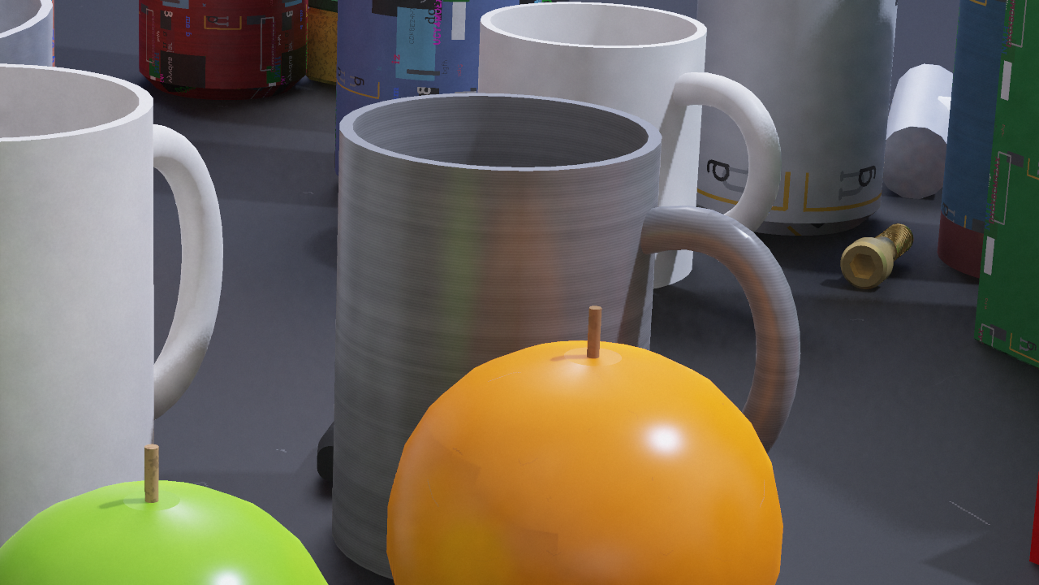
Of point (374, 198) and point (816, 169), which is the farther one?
point (816, 169)

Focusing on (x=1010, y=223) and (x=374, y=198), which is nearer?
(x=374, y=198)

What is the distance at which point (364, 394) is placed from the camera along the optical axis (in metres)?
0.582

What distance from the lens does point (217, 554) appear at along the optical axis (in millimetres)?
447

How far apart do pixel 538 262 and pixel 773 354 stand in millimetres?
58

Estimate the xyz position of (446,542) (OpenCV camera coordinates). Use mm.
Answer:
(-14, 48, 496)

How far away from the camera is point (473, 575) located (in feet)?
1.614

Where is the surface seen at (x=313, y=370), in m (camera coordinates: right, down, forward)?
(-0.058, 0.022, 0.724)

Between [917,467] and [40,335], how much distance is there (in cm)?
24.4

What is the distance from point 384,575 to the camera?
0.589m

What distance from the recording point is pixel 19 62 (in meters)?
0.690

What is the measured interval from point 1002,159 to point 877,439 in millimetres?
110

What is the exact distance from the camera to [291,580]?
454 mm

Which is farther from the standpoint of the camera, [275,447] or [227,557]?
[275,447]

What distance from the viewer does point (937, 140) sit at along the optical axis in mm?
921

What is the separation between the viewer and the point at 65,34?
1.140 m

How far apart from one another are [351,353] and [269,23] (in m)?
0.459

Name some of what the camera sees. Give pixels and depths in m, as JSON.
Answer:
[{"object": "bolt", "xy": [875, 256], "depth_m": 0.814}]
